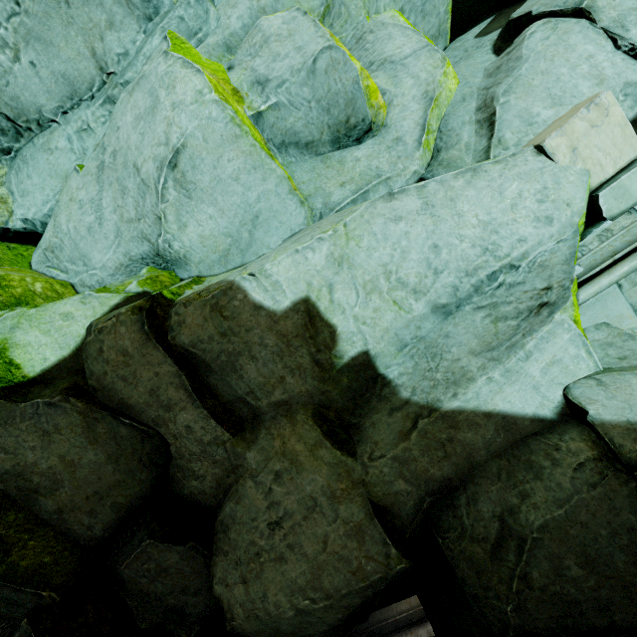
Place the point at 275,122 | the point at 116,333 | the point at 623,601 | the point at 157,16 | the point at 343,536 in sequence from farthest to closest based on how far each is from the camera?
the point at 157,16
the point at 275,122
the point at 116,333
the point at 343,536
the point at 623,601

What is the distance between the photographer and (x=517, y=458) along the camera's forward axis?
6.36 feet

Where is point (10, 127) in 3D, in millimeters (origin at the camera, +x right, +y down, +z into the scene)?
(-3948, -2443, 4082)

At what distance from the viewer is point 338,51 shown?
3.03m

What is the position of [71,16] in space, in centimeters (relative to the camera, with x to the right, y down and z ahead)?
(-284, -347, 365)

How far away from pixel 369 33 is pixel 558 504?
516 cm

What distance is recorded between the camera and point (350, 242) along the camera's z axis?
232 cm

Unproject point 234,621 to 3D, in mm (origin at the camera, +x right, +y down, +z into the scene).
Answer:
(-633, 2282, 2398)

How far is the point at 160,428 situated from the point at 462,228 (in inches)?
105

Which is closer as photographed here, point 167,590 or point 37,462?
point 37,462

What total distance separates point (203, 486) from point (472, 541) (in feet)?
6.40

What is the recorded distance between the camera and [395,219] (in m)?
2.29

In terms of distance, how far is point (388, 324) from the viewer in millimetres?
2408

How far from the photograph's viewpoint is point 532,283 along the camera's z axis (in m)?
2.17

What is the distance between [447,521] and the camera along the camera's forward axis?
2.03m

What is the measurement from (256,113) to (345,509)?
361cm

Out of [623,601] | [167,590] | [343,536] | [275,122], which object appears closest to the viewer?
[623,601]

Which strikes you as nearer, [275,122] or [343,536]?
[343,536]

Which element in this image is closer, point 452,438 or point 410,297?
point 452,438

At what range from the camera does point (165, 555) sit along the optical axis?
100 inches

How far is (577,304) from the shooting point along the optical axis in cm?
209

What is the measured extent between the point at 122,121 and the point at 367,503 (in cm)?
424

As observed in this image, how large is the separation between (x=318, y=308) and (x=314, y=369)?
0.46 m
